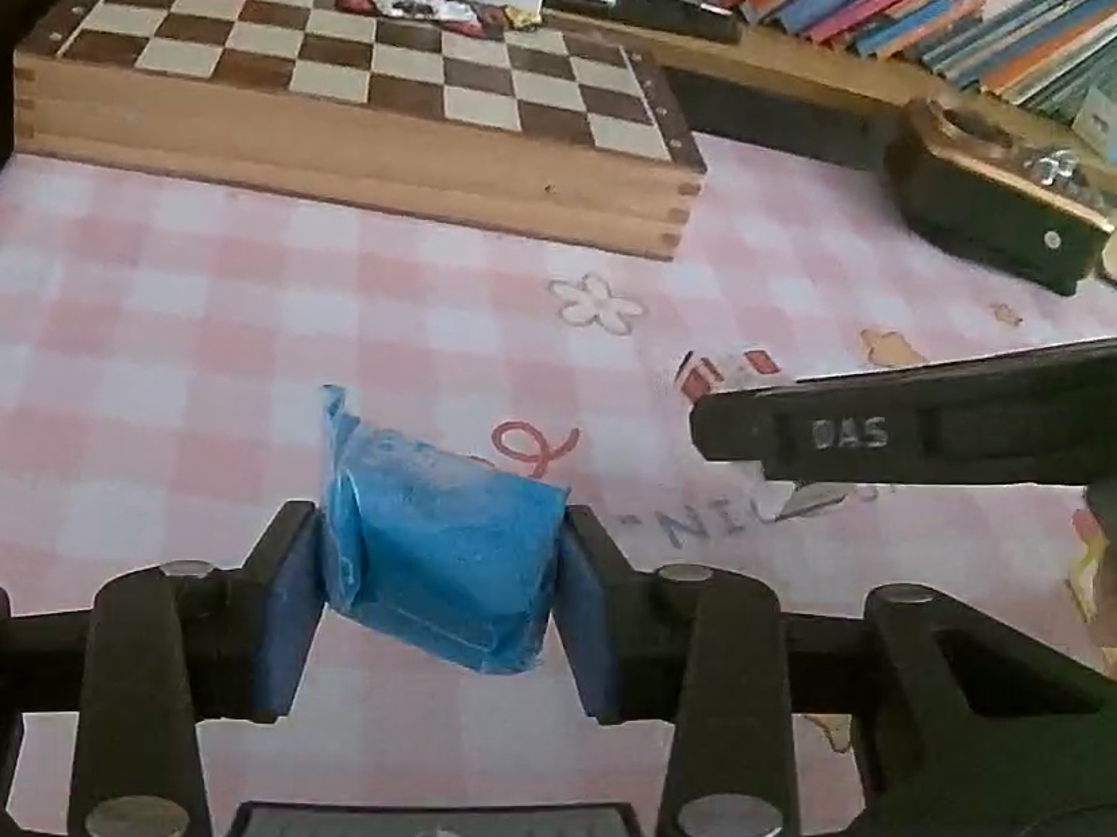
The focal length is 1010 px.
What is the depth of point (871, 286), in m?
0.448
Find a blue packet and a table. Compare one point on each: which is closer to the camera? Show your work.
Blue packet: at (436, 556), depth ≈ 13.0 cm
Table: at (143, 311), depth ≈ 33.1 cm
Depths: 13.0 < 33.1
Closer: blue packet
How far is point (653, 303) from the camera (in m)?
0.399
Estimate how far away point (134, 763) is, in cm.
6.6
